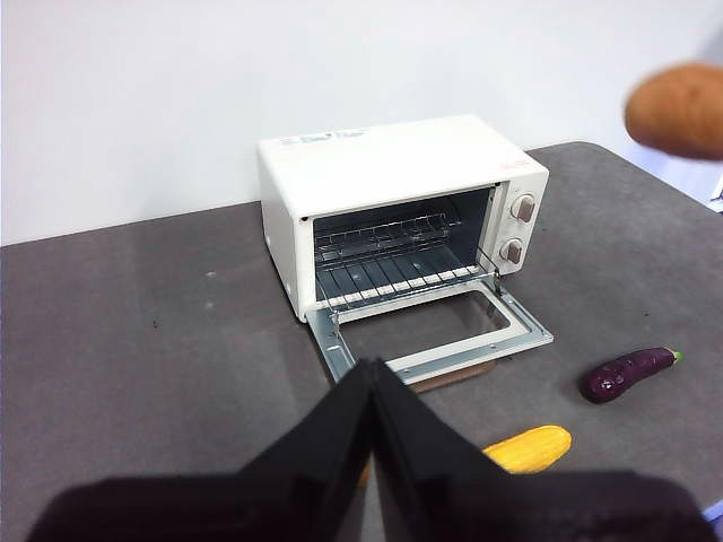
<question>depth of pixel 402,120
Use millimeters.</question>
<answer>1011 millimeters</answer>
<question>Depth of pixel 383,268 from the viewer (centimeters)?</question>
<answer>78.1 centimeters</answer>
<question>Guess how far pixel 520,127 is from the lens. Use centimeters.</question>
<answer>114.6 centimeters</answer>
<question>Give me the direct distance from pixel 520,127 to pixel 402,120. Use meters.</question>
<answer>0.303 meters</answer>
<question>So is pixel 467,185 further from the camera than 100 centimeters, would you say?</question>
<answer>nope</answer>
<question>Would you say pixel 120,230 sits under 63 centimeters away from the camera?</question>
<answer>nope</answer>
